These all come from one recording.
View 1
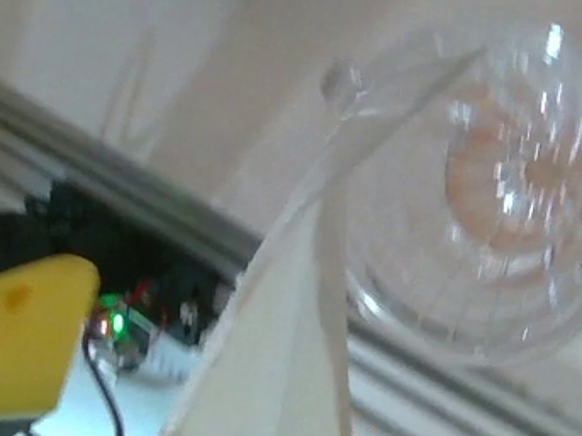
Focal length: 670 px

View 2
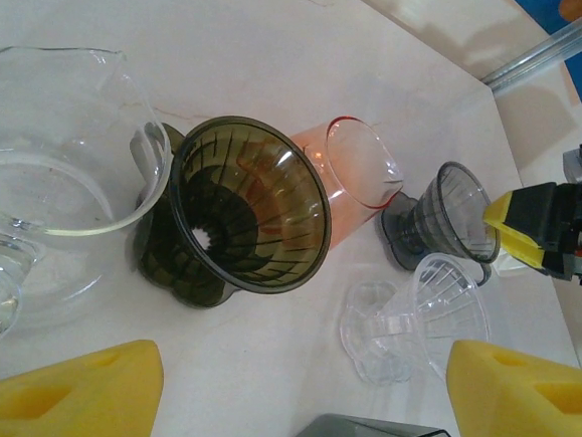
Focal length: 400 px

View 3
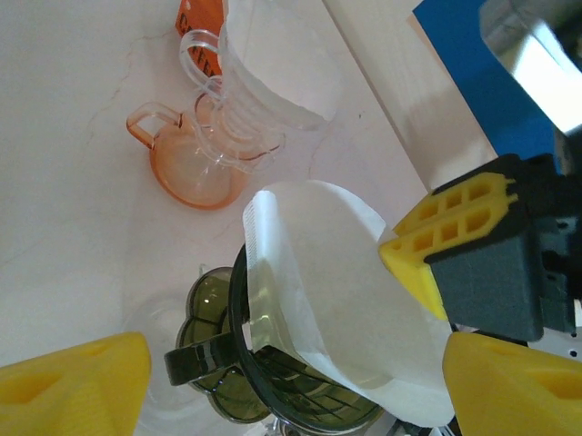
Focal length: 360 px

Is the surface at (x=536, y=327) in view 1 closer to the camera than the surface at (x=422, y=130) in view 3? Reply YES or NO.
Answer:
YES
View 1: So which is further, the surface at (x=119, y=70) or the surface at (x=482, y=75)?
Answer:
surface at (x=119, y=70)
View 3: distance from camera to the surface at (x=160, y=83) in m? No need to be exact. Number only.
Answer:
0.40
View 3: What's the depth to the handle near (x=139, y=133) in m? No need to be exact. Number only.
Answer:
0.32
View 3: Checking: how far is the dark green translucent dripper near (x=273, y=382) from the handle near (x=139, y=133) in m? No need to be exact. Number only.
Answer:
0.26
